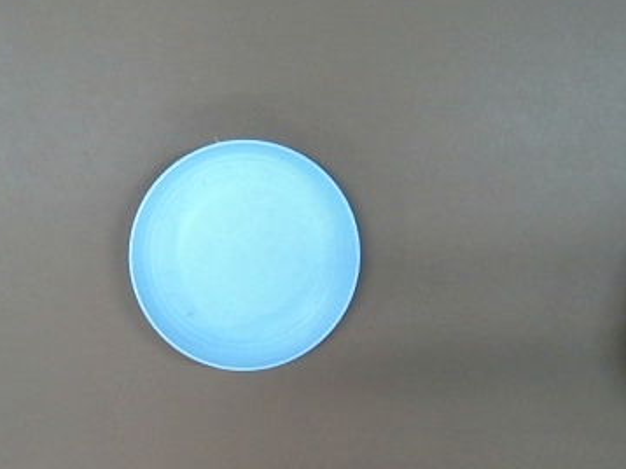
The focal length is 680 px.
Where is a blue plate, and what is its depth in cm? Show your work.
Pixel: (245, 256)
Endpoints: (128, 256), (361, 256)
Span in the image = 361 - 128 = 233 px
Real span ≈ 20.0 cm
Distance from the camera = focal length · real span / span in the image = 680 · 20.0 / 233 = 58.4 cm
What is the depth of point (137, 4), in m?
0.569
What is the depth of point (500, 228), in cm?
60.1
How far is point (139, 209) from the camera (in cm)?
57.6
